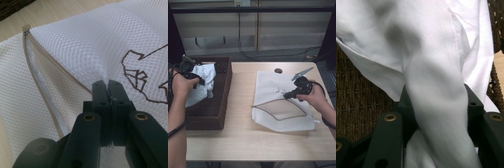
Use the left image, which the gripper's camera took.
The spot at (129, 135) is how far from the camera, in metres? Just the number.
0.077

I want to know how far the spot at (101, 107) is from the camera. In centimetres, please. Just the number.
8.2

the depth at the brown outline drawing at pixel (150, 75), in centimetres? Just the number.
16.9

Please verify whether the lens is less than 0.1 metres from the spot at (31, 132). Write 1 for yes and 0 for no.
0

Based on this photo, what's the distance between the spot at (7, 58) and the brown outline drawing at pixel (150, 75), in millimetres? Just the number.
169

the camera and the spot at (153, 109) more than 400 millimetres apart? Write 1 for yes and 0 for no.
0

